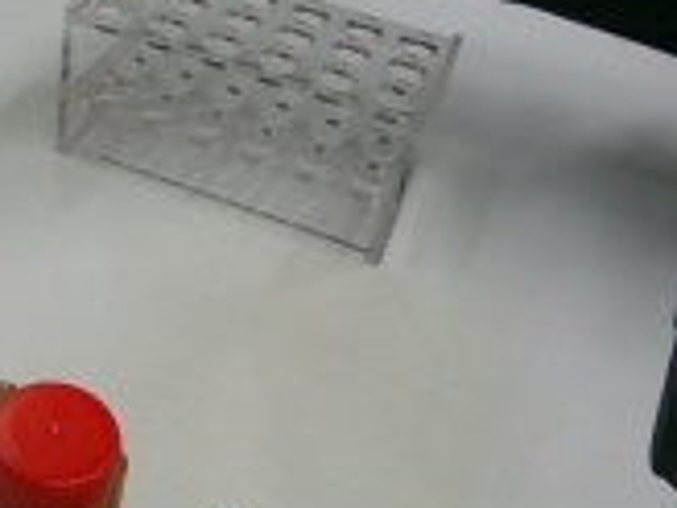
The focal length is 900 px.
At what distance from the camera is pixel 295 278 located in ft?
1.227

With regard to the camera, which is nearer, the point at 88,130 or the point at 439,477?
the point at 439,477

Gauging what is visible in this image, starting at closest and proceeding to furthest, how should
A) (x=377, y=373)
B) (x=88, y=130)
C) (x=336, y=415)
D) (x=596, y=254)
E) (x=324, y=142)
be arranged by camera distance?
(x=336, y=415) < (x=377, y=373) < (x=324, y=142) < (x=88, y=130) < (x=596, y=254)

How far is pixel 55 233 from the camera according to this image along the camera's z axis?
1.170 ft

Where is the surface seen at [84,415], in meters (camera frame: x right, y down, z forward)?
(-0.039, 0.025, 0.134)

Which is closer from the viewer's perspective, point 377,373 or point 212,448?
point 212,448

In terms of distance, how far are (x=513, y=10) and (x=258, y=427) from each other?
16.25 inches

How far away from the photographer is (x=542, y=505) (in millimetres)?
318

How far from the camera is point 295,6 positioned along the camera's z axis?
40.7cm

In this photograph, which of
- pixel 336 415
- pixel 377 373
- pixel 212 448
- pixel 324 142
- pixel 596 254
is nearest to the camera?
pixel 212 448

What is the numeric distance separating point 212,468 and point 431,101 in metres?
0.165

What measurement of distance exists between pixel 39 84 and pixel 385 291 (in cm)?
20.3

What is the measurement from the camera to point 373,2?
592 millimetres

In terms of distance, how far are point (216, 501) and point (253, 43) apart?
0.190 m

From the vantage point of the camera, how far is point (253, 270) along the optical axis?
37.0 cm

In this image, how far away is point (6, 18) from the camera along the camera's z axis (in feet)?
1.572

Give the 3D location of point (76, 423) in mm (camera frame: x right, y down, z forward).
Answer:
(-40, 26, 132)

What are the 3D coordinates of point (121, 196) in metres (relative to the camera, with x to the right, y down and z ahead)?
(-0.095, -0.026, 0.386)

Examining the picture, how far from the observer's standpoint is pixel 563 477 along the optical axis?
0.329m

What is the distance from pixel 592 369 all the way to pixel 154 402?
17.4 centimetres

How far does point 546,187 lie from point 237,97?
0.179 meters

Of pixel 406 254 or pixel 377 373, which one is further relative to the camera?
pixel 406 254

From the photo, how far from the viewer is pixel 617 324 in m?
0.401
